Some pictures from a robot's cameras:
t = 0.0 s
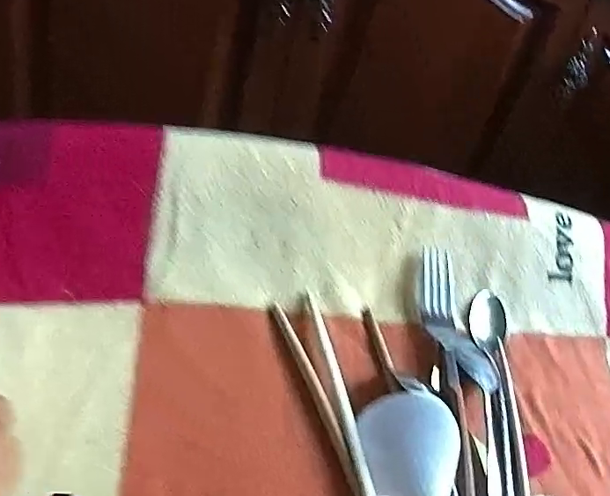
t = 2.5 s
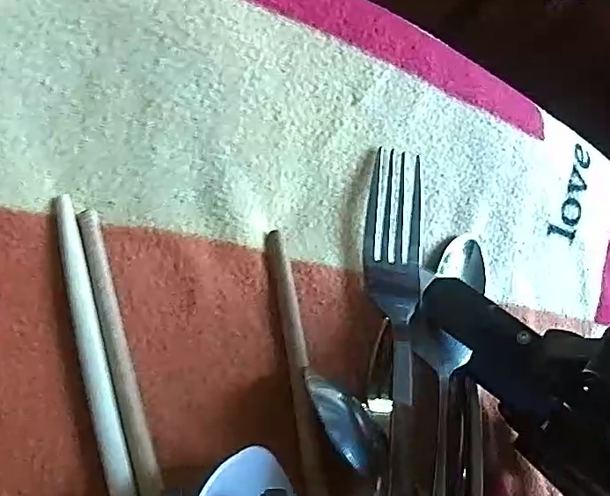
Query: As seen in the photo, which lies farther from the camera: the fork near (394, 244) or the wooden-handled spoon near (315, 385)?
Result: That's the fork.
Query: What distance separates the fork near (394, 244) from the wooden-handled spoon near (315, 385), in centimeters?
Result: About 7.0 centimeters, straight-line.
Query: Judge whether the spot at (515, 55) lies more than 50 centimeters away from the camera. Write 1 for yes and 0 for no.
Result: 1
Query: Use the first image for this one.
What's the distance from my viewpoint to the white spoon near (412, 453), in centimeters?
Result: That's 23.2 centimeters.
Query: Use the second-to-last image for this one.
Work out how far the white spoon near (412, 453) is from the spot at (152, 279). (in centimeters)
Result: 16.2 centimeters
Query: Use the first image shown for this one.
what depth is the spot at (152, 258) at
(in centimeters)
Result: About 29.1 centimeters.
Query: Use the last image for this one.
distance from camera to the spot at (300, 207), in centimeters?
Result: Looks like 19.1 centimeters.
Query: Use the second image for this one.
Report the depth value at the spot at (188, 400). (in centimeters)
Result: 14.1 centimeters or so.
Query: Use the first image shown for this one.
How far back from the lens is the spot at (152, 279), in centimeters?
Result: Maybe 28.7 centimeters.
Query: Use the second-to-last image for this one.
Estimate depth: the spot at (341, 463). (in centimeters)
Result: Estimated at 24.2 centimeters.
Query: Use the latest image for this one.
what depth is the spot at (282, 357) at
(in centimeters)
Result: Roughly 16.5 centimeters from the viewpoint.
